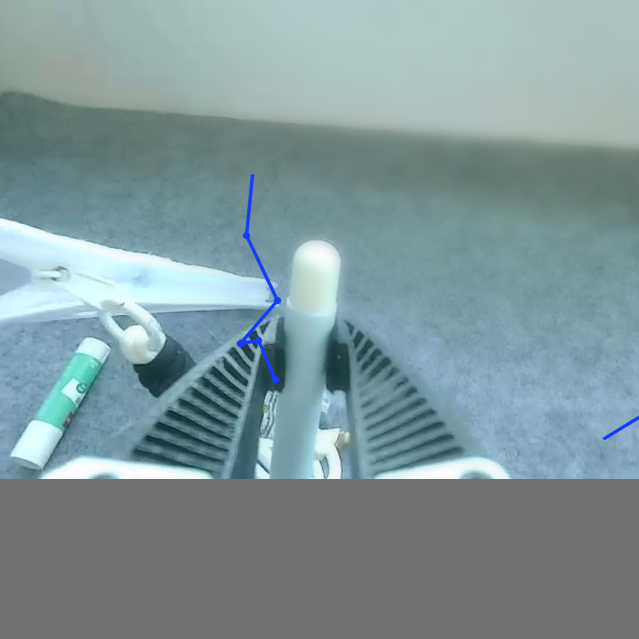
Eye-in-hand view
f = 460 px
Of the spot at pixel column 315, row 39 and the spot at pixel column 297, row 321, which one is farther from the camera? The spot at pixel column 315, row 39
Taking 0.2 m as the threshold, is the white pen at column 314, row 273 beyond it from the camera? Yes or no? No
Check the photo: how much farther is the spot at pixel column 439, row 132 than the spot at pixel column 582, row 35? 0.106 m
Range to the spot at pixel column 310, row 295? 0.118 m
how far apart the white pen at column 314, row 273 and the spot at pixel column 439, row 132 0.415 m
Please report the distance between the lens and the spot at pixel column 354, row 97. 0.498 m
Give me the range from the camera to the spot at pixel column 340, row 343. 0.116 m
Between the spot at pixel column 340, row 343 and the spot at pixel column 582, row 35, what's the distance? 0.397 m
